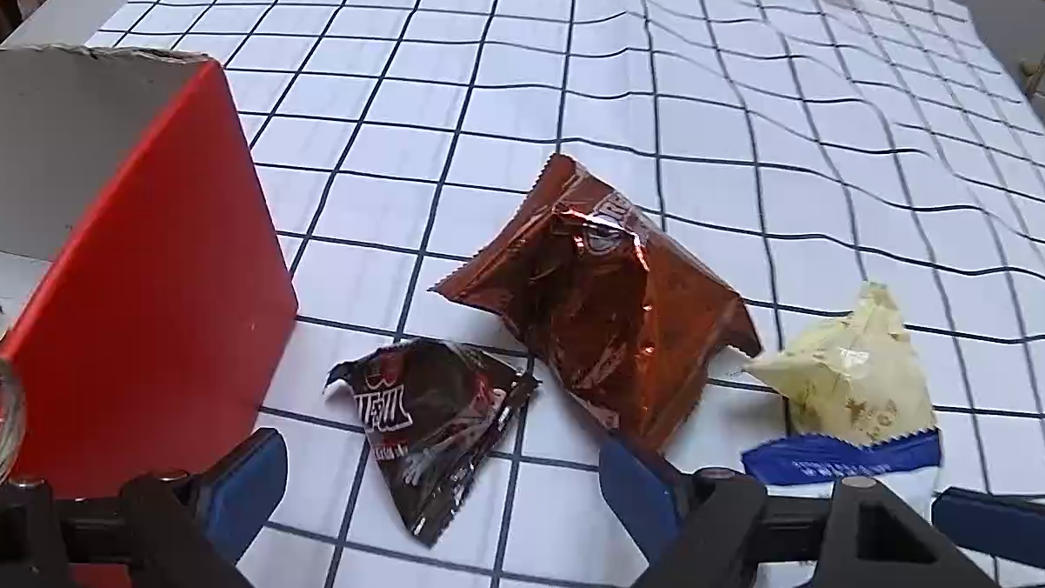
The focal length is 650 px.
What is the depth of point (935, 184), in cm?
27.3
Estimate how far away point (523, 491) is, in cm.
19.4
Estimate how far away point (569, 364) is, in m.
0.197
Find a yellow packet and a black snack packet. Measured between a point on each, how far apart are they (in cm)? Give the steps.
Yellow packet: pixel (849, 373), depth ≈ 16.3 cm
Black snack packet: pixel (434, 404), depth ≈ 17.5 cm
Difference in the image plane ≈ 12.1 cm
Depth difference = 17.5 - 16.3 = 1.2 cm
Straight-line distance = sqrt(difference in the image plane^2 + depth difference^2) = sqrt(12.1^2 + 1.2^2) = 12.2 cm
